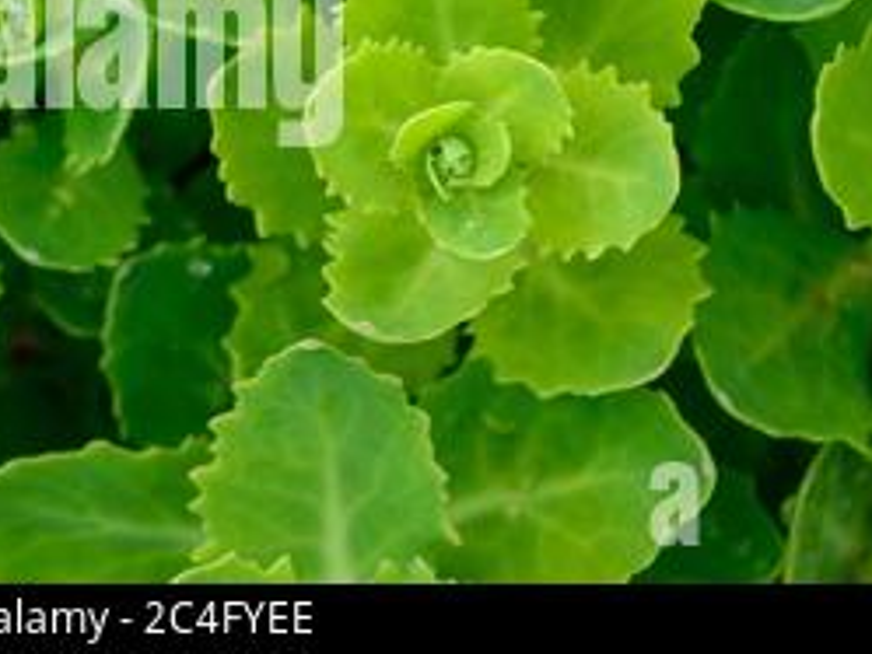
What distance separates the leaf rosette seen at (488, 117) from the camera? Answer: Roughly 69.3 centimetres from the viewpoint.
